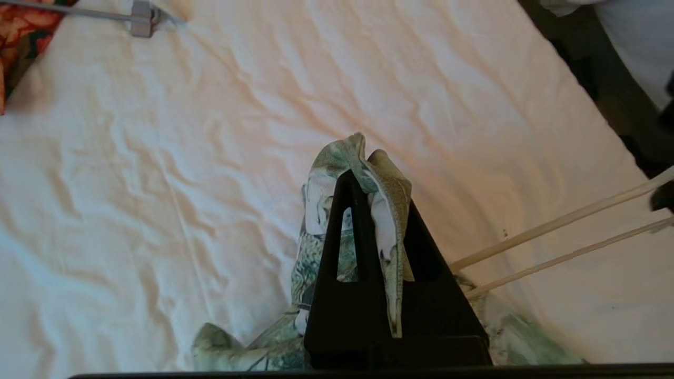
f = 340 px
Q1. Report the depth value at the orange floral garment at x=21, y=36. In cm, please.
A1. About 45.3 centimeters.

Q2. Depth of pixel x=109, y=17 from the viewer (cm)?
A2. About 48.9 centimeters.

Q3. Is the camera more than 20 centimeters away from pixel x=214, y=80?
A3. Yes.

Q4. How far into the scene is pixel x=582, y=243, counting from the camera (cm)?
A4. About 42.7 centimeters.

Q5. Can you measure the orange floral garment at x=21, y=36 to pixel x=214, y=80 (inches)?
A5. About 10.4 inches.

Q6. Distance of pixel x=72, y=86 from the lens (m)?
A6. About 0.458 meters.

